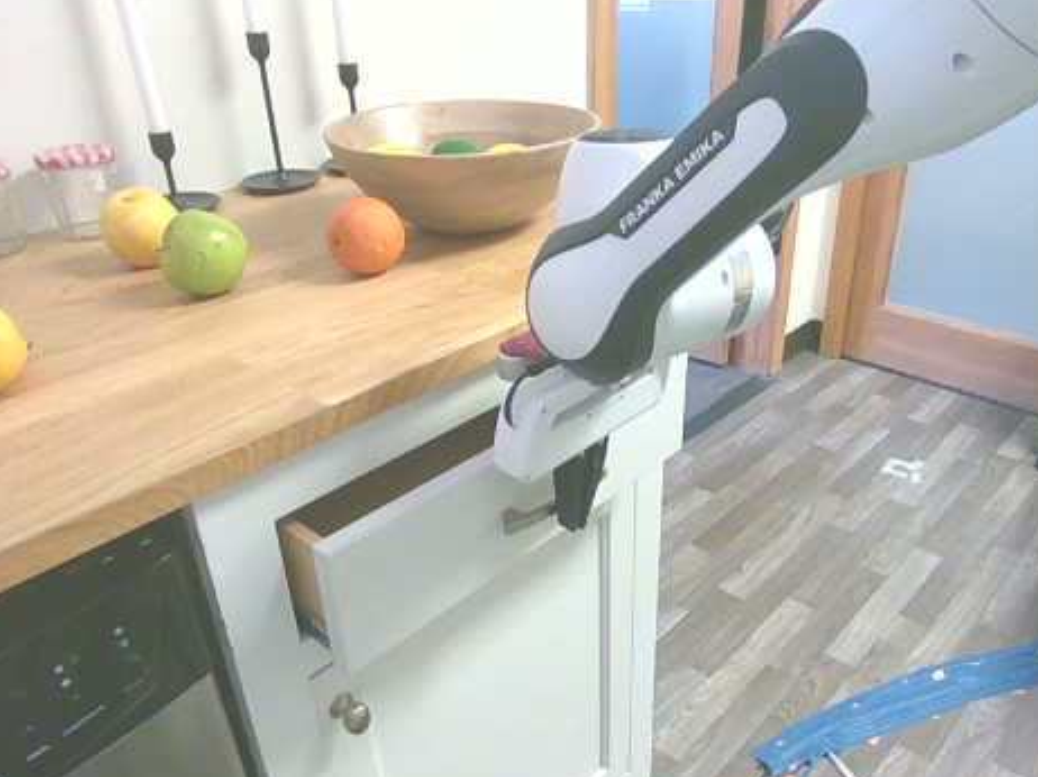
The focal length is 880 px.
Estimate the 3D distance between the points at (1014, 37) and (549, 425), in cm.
39.1
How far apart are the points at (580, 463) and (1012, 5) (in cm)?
46.1
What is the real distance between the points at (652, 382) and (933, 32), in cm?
41.5
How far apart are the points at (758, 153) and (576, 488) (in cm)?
38.2
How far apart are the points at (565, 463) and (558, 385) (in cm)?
10.5
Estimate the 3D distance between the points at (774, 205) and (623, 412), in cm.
33.2
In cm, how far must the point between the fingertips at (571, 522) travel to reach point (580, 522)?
1.4
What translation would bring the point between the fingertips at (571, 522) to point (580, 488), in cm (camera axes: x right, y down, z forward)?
0.8, -3.4, -3.7
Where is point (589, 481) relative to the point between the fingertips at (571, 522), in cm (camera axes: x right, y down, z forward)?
1.6, -3.9, -2.8
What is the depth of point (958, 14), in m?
0.393
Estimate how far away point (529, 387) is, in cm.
65.0
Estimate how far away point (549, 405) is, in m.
0.654
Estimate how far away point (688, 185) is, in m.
0.465
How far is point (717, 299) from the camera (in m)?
0.551
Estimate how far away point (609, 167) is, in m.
0.596
